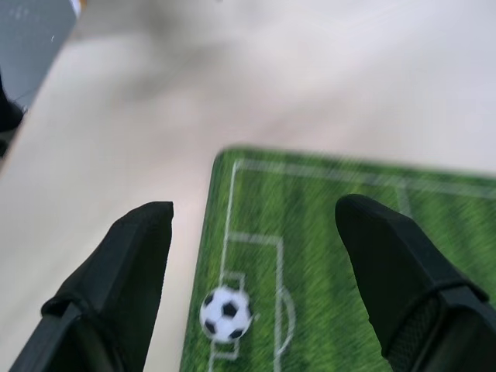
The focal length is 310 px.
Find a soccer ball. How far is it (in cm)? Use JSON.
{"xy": [226, 315], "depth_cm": 14.9}
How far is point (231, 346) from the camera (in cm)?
14.5
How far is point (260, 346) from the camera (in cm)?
14.8
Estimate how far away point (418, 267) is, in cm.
6.2
